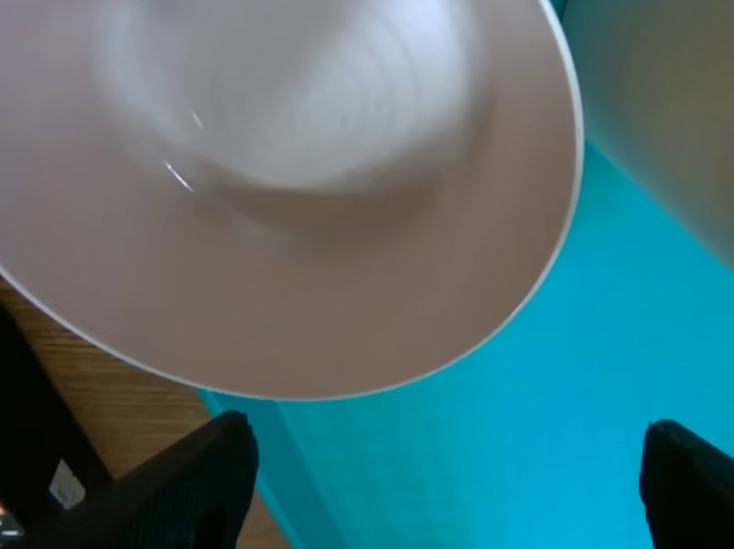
What's the planar correction from the current tool axis to the teal tray located at x=480, y=458? A rough figure will do. Answer in a sentence.
Translate 1 cm right and 11 cm down.
How much more forward travel do the fingers need to be level with the teal tray located at x=480, y=458? A rough figure will do. Tell me briefly.
10 cm from the fingertips.
